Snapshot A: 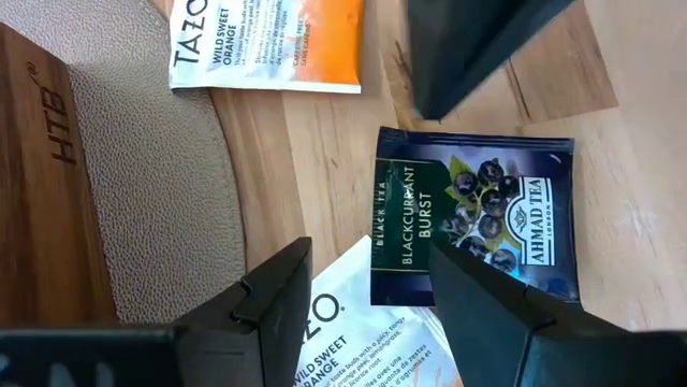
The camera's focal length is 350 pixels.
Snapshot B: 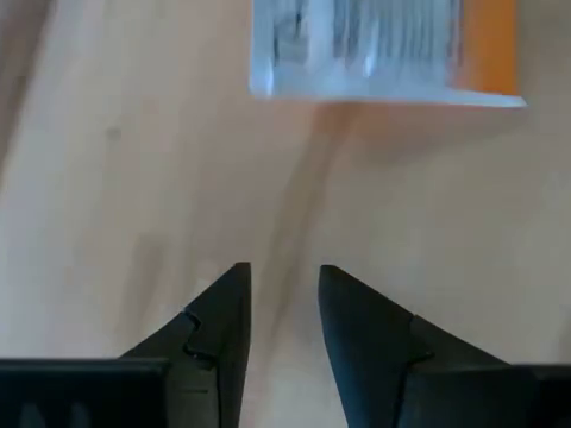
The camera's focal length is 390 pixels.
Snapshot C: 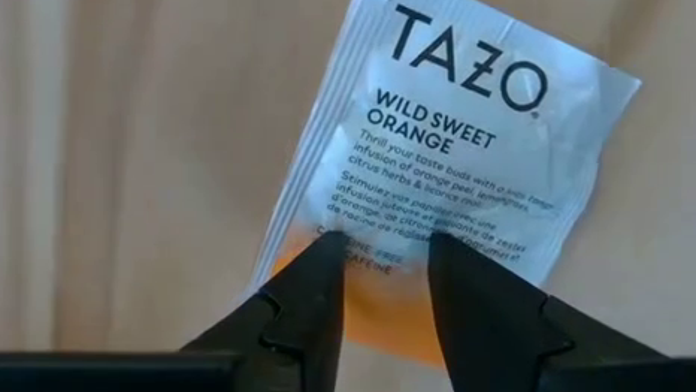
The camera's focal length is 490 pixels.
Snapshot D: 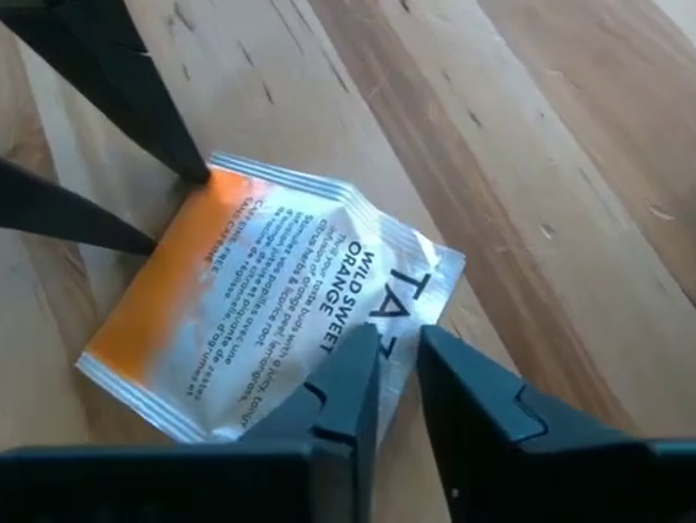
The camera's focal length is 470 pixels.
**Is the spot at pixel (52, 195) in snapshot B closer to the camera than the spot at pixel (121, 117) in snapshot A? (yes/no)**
Yes

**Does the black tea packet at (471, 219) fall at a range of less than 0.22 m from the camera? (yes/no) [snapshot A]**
Yes

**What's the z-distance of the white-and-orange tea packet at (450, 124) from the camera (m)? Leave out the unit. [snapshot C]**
0.098

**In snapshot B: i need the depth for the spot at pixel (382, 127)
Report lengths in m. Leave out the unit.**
0.122

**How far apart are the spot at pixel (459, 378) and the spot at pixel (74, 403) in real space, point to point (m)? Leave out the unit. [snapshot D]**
0.093

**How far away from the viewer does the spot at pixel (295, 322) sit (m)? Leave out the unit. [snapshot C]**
0.066

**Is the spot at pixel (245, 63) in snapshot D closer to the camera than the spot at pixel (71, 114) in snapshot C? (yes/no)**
No

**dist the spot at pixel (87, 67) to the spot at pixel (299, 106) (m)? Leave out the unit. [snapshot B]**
0.068

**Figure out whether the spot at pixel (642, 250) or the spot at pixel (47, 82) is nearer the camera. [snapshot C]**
spot at pixel (47, 82)

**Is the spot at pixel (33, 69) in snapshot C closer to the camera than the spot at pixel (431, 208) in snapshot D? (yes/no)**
Yes

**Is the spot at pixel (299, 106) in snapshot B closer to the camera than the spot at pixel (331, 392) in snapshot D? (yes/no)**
No

